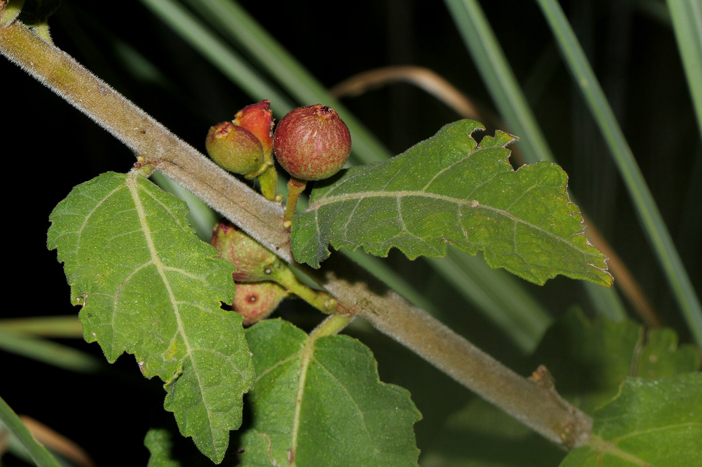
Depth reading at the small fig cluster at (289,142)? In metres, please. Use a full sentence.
The z-distance from the camera to the small fig cluster at (289,142) is 0.183 metres.

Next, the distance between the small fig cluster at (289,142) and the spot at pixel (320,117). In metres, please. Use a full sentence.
The real-world distance between the small fig cluster at (289,142) and the spot at pixel (320,117) is approximately 0.008 metres.

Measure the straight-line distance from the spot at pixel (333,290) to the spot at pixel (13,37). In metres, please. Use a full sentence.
The real-world distance between the spot at pixel (333,290) and the spot at pixel (13,37) is approximately 0.080 metres.

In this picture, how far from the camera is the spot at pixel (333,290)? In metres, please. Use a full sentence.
From where the picture was taken, the spot at pixel (333,290) is about 0.200 metres away.

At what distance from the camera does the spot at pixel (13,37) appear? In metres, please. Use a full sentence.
From where the picture was taken, the spot at pixel (13,37) is about 0.176 metres away.

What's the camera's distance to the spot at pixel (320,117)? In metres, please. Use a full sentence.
The camera sees the spot at pixel (320,117) at a depth of 0.182 metres.

